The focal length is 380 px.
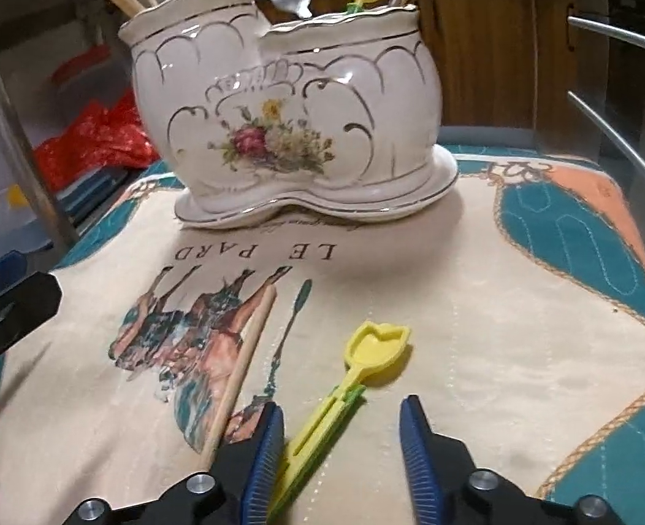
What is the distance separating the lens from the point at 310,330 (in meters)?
0.164

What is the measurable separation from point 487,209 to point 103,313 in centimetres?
24.4

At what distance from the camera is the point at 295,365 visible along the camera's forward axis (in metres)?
0.151

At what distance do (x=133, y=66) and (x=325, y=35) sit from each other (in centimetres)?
11.2

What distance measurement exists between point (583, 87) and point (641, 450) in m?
1.006

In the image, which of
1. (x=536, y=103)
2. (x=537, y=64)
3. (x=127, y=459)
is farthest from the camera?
(x=536, y=103)

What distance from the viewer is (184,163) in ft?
0.661

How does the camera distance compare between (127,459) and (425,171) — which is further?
(425,171)

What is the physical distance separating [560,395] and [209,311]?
0.541 feet

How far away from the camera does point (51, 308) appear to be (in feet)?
0.374

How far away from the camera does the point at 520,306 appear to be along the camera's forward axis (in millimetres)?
147

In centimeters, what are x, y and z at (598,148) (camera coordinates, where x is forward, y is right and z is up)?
(69.6, 64.4, 30.1)

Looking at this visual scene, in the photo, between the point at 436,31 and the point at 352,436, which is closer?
the point at 352,436

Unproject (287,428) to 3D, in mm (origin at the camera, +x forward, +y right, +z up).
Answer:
(128, -13, -60)

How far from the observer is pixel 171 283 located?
0.712ft

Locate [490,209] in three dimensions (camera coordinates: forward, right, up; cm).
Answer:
(20.6, 9.8, 3.4)

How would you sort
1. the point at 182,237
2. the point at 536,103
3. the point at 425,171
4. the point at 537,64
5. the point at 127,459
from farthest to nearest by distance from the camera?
the point at 536,103
the point at 537,64
the point at 182,237
the point at 425,171
the point at 127,459

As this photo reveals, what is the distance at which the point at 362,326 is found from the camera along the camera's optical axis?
0.153 meters

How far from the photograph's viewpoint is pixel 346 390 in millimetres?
130

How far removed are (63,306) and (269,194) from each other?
17.2 centimetres

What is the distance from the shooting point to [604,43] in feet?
1.800

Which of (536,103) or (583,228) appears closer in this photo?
(583,228)

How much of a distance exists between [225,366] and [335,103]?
12.5cm
